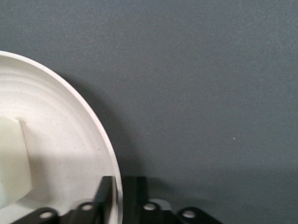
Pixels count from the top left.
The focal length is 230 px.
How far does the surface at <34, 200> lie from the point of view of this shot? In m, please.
The depth is 0.166 m.
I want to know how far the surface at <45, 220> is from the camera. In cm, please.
It's about 10.6 cm away.
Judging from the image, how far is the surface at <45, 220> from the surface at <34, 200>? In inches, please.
That's roughly 2.8 in.
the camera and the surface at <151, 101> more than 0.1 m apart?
yes
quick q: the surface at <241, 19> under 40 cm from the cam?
yes
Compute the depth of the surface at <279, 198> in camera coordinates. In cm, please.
15.8 cm from the camera.
